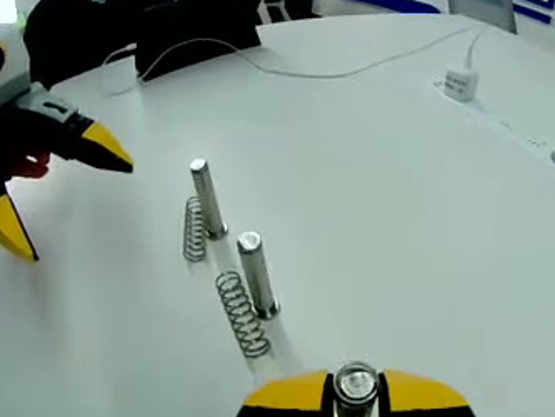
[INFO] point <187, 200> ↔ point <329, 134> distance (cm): 15.3
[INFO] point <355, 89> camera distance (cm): 42.1
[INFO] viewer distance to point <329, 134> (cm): 33.9
